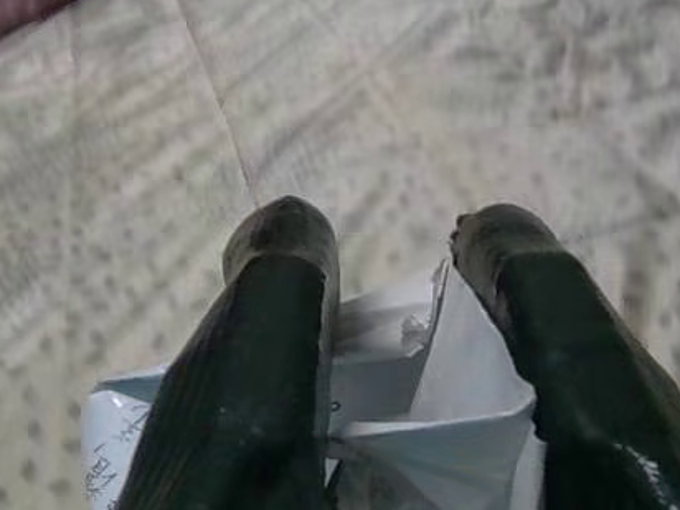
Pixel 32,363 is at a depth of 296 millimetres.
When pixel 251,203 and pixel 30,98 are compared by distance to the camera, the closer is pixel 251,203.
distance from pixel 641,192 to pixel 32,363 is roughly 290 millimetres
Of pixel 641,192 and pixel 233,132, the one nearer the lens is pixel 641,192.
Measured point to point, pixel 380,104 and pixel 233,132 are 92 millimetres apart.
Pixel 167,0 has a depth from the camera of 583 millimetres.
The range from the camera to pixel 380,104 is 409 millimetres.
